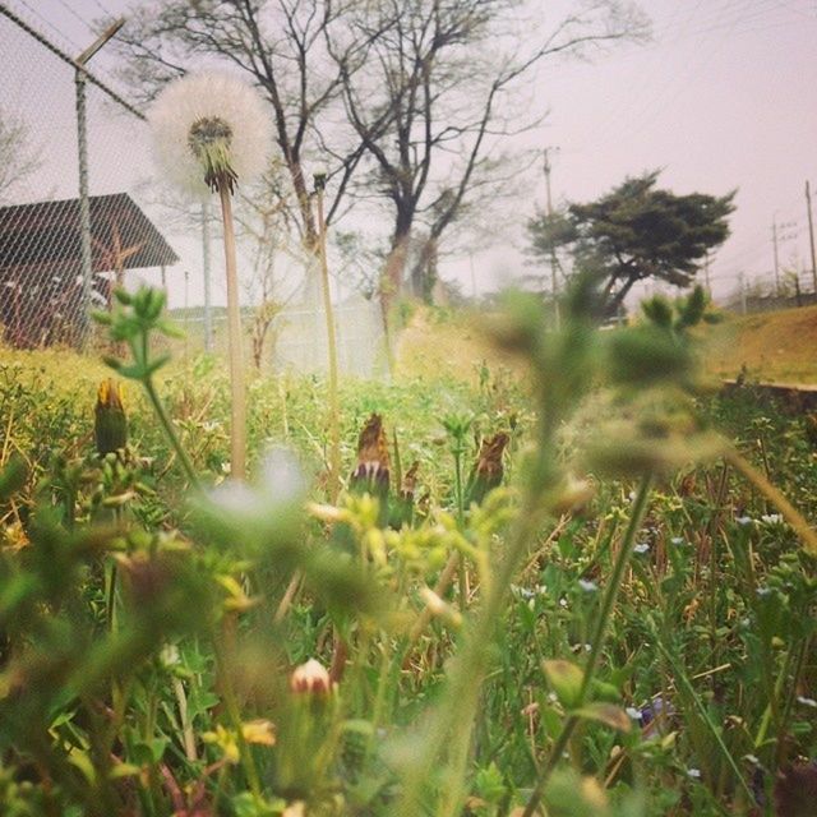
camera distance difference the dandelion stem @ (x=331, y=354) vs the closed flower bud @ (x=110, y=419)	11.2 centimeters
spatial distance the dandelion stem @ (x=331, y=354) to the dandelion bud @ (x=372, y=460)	14.0 centimeters
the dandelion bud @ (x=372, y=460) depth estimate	37.3 centimeters
